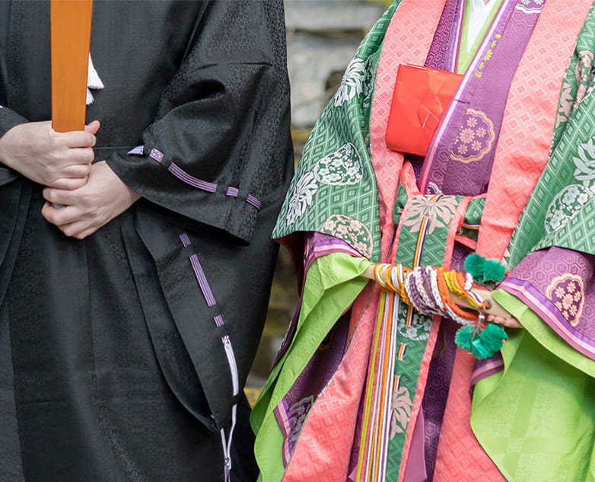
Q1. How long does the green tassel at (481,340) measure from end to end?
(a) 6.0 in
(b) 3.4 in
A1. (b) 3.4 in

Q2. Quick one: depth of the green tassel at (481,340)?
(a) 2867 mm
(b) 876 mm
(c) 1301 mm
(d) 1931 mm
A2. (d) 1931 mm

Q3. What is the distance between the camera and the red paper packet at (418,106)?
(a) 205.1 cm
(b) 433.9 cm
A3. (a) 205.1 cm

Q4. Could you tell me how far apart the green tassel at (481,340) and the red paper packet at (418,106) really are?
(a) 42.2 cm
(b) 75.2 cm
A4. (a) 42.2 cm

